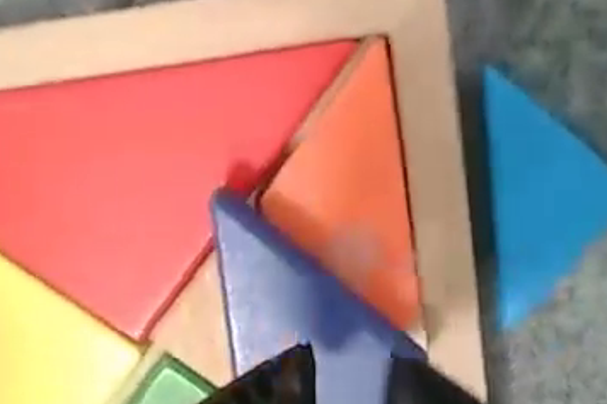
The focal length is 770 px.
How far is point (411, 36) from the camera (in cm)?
12.2
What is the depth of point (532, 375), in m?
0.150
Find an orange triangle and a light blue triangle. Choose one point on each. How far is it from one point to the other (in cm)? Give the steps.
Orange triangle: pixel (355, 205), depth ≈ 13.2 cm
Light blue triangle: pixel (543, 205), depth ≈ 13.1 cm
Difference in the image plane ≈ 3.2 cm
Depth difference = 13.2 - 13.1 = 0.1 cm
Total distance = sqrt(difference in the image plane^2 + depth difference^2) = sqrt(3.2^2 + 0.1^2) = 3.2 cm
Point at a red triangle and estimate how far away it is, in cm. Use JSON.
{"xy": [109, 173], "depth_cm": 13.3}
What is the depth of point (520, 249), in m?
0.134
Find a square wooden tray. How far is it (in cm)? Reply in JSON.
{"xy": [161, 19], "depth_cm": 12.4}
